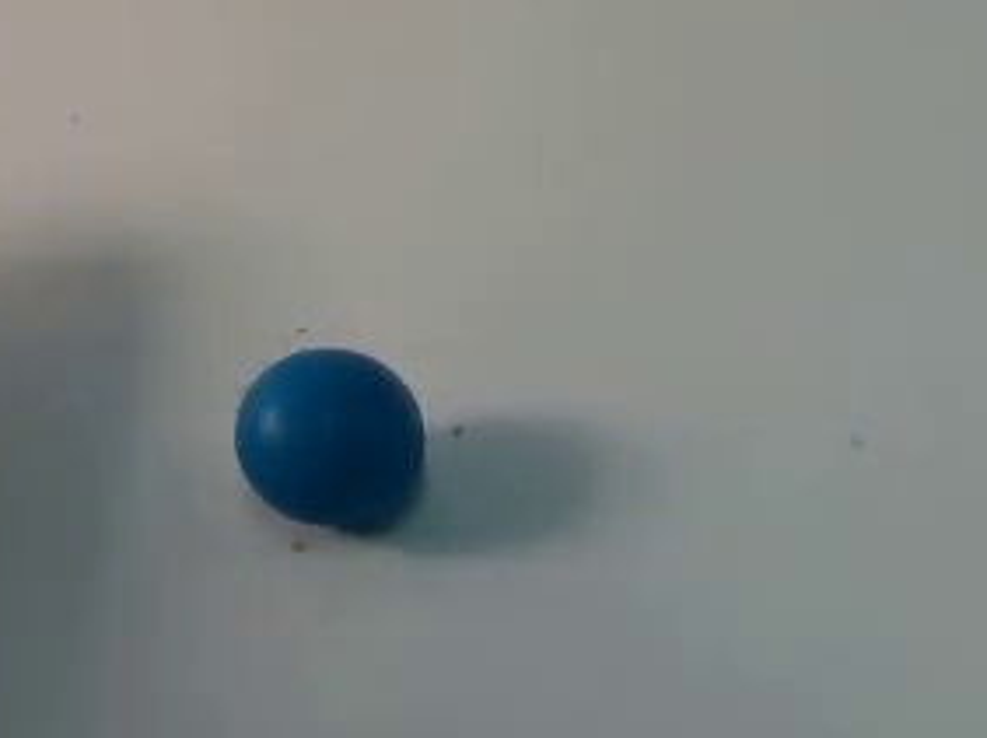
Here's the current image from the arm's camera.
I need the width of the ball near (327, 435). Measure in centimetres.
4.3 cm.
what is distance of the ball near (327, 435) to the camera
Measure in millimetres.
480 mm.
